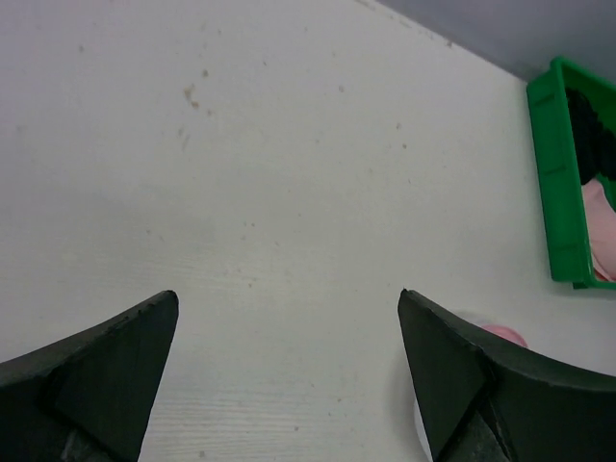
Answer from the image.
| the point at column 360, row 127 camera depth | 454 mm. |
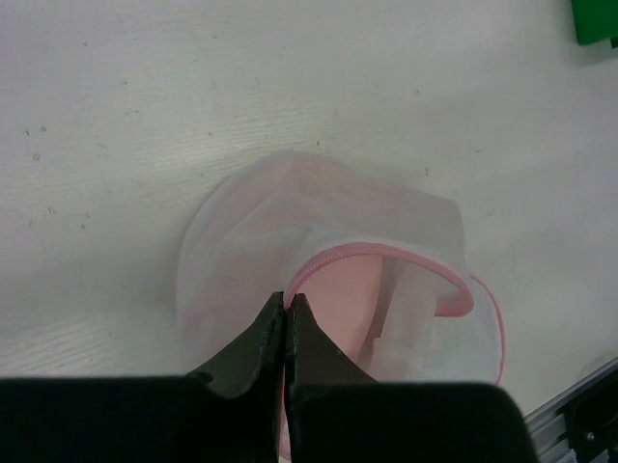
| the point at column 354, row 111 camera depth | 286 mm. |
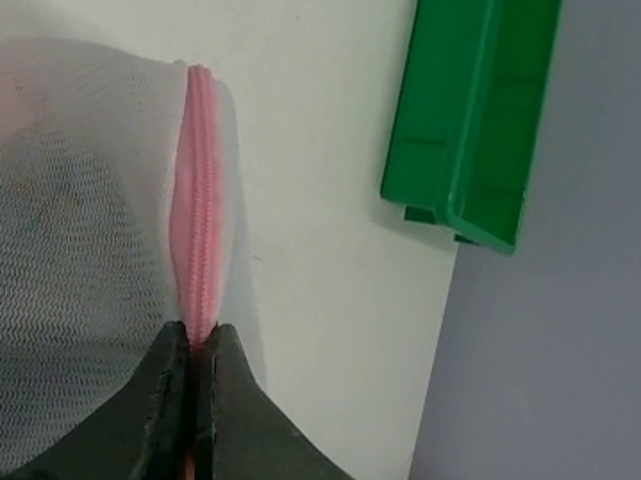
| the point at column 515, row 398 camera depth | 776 mm. |
